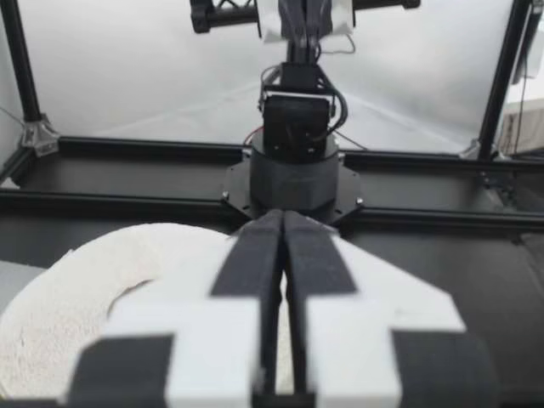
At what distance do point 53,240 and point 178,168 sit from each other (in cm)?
20.7

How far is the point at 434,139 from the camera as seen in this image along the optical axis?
2.851 ft

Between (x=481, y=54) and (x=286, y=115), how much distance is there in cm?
36.8

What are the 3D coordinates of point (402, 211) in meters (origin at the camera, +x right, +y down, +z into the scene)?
(0.139, 0.013, 0.667)

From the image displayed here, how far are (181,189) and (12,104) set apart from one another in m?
0.27

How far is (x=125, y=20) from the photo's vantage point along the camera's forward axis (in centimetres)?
75.4

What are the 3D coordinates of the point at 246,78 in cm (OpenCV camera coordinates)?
(-6.3, -18.3, 81.0)

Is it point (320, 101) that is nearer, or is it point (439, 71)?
point (320, 101)

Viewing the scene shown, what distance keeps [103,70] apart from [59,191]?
0.21 metres

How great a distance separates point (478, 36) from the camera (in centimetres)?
77.5

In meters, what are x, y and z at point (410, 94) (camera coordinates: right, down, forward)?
(0.185, -0.163, 0.831)

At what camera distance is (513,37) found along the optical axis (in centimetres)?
76.7

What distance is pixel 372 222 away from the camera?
26.29 inches

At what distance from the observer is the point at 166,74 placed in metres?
0.80

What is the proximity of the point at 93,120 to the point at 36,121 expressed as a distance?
86 millimetres

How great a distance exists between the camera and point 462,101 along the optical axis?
832 mm

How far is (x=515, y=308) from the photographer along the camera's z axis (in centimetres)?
55.8

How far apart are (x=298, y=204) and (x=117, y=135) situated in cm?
35.8

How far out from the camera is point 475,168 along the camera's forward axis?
2.621 ft
